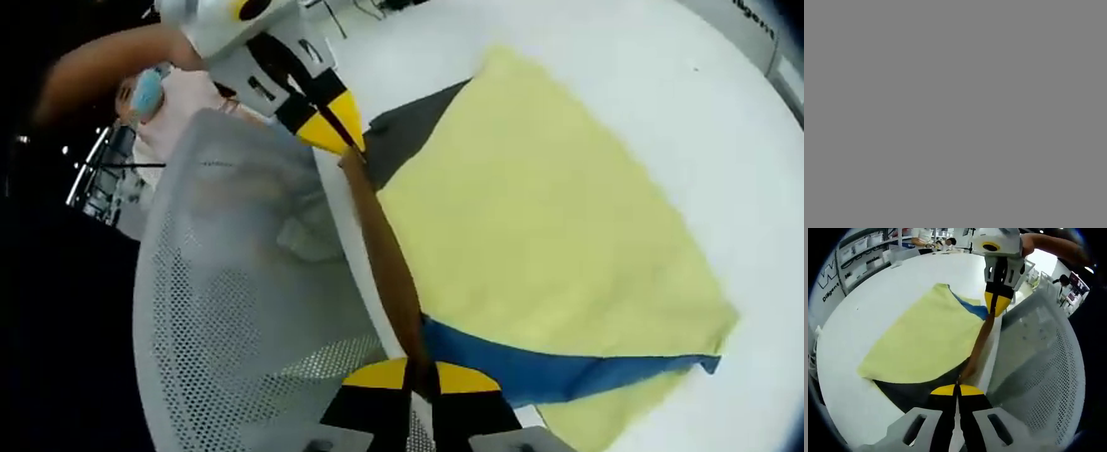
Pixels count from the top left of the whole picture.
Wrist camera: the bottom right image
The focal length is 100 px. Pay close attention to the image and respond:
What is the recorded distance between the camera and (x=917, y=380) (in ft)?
0.53

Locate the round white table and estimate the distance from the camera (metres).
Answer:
(878, 303), 0.282 metres

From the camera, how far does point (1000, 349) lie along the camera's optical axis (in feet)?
0.75

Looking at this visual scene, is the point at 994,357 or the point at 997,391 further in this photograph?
the point at 994,357

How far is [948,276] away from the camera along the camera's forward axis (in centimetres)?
43.7

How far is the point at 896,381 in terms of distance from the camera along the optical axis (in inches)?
6.07

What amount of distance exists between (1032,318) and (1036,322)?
24 millimetres

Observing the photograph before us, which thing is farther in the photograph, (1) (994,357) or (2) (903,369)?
(1) (994,357)

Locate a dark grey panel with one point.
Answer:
[920, 389]

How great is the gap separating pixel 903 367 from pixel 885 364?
49 millimetres

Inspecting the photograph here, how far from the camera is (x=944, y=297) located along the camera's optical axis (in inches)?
11.46

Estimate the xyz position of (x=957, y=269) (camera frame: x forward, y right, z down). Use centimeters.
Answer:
(53.4, -1.2, -46.3)

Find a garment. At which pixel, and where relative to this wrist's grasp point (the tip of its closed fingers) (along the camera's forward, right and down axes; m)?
(925, 340), offset (0.086, -0.073, -0.049)

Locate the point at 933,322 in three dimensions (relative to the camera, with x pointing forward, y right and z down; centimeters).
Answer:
(24.3, -6.6, -4.5)

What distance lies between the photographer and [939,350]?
0.20 metres

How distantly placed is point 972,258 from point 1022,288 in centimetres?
297.5

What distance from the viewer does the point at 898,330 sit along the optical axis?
0.21 meters

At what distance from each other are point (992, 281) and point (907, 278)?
47.2cm

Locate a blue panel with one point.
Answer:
(971, 308)

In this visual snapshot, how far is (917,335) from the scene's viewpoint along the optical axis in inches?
8.38

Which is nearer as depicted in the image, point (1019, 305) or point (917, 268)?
point (1019, 305)
